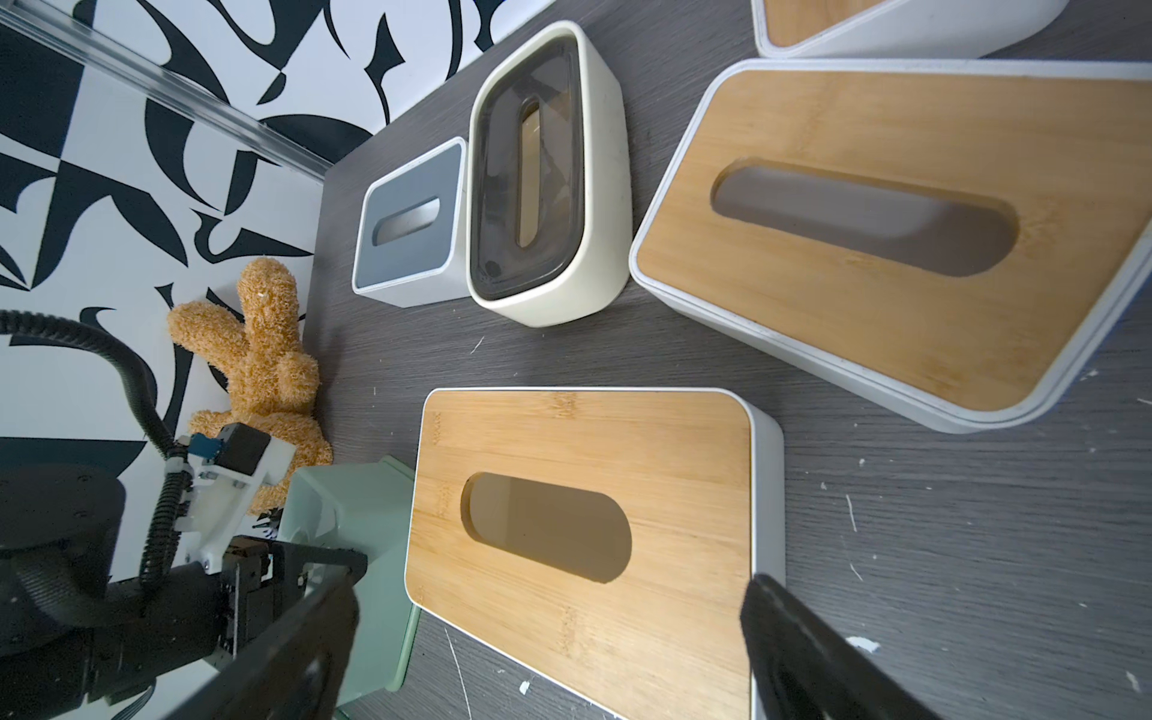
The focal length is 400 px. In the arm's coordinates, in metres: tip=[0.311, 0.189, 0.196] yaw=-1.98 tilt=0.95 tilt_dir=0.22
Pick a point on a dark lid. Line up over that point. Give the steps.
Dark lid: at (530, 128)
Spot straight below the gripper: (695, 546)
Error right in the picture ≈ -0.112 m
Error up in the picture ≈ 0.262 m
Picture right, in the arm's axes = (cos(yaw), sin(yaw)) = (cos(-1.98), sin(-1.98)) = (-0.398, -0.917)
Picture up, in the arm's axes = (-sin(yaw), cos(yaw)) = (0.917, -0.398)
Move = error right * picture right + error up * picture up = -0.112 * (-0.398, -0.917) + 0.262 * (0.917, -0.398) = (0.285, -0.002) m
Goal = tip + move = (0.311, 0.189) + (0.285, -0.002) = (0.596, 0.187) m
Distance to move = sqrt(0.285^2 + (-0.002)^2) = 0.285 m
Lined up to begin with (within 0.02 m)? 0.285 >= 0.02, so no
